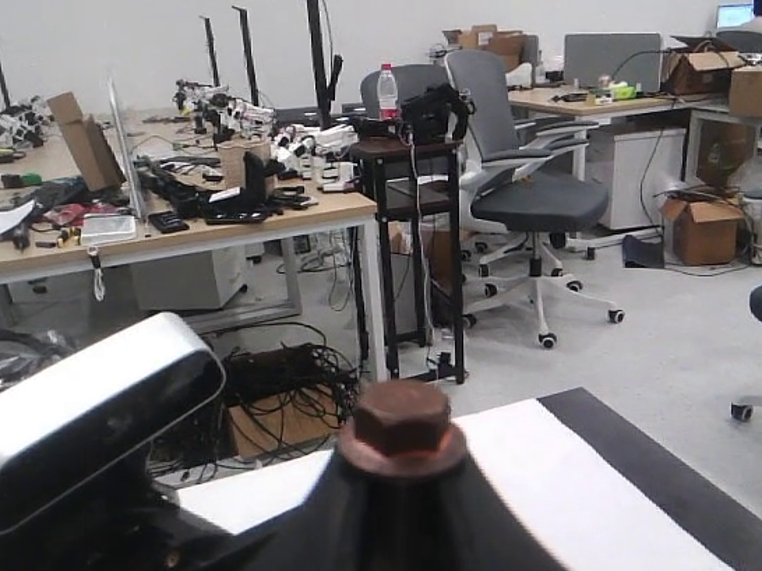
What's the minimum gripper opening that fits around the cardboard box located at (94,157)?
0.11 meters
